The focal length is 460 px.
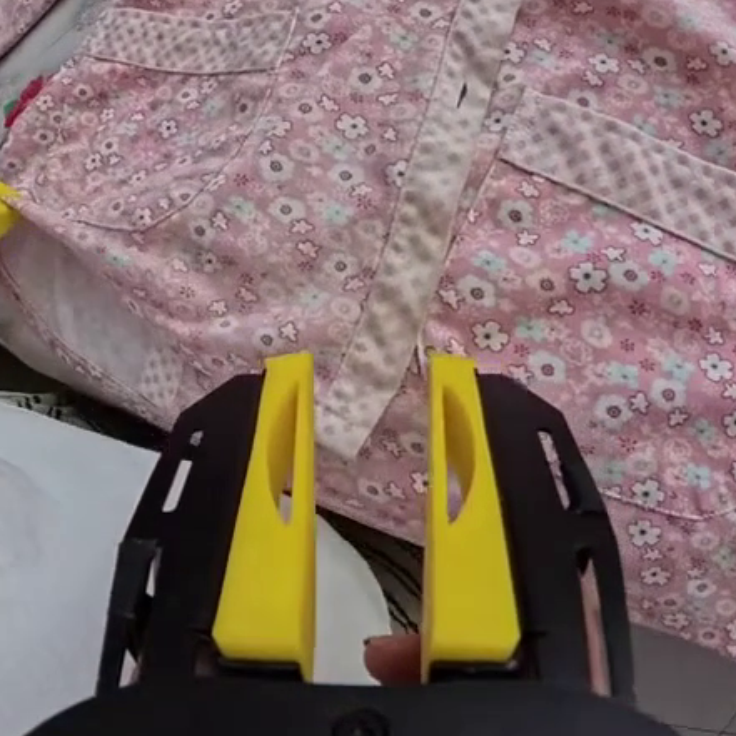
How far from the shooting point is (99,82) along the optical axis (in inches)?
9.54

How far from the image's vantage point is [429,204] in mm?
188

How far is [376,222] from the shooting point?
0.192 metres

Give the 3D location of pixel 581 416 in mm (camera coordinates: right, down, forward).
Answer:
(83, 19, 172)

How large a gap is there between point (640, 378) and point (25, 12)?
53.8cm

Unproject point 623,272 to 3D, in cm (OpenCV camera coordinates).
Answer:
(9.9, -3.7, 16.5)

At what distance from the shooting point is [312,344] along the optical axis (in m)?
0.198

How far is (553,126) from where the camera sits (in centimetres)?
17.6

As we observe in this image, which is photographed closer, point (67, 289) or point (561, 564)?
point (561, 564)

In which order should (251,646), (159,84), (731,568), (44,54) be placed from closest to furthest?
(251,646), (731,568), (159,84), (44,54)

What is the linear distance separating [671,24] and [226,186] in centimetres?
22.3

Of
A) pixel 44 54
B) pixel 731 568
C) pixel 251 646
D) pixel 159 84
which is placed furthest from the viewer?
pixel 44 54

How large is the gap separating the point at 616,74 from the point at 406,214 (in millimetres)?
117

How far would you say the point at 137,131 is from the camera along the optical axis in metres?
0.234

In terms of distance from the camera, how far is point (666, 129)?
165mm

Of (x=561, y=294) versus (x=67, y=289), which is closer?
(x=561, y=294)

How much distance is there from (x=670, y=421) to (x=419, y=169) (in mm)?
145

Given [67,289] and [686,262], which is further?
[67,289]

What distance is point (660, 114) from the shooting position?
165mm

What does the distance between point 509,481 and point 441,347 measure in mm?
110

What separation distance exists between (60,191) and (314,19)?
0.186 m

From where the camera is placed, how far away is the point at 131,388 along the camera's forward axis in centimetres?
22.7

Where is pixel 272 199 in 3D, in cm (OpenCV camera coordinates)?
(-4.3, -7.7, 20.4)
